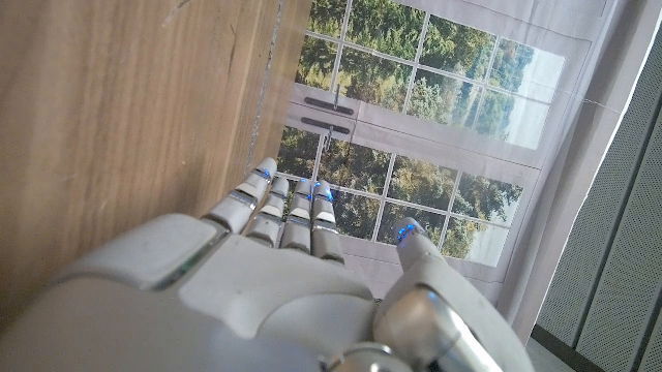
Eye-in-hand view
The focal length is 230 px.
Q1. depth check: the surface at x=92, y=150 beyond the surface at x=193, y=151? Reply YES or NO.
A1. NO

Q2. Guess how far the table @ x=123, y=103 is from the lens. (in mm) Tell me briefly.
A2. Roughly 107 mm from the viewpoint.

Q3. please estimate depth for the surface at x=593, y=82
(in mm) Tell me briefly.
A3. Roughly 627 mm from the viewpoint.

Q4. does the camera sit more than 300 mm from the surface at x=277, y=119
Reply YES or NO.
A4. YES

Q5. Give me the direct distance from the table @ x=123, y=103 to the surface at x=593, y=82. (in mm) Tell me briefly.
A5. Somewhere around 981 mm.

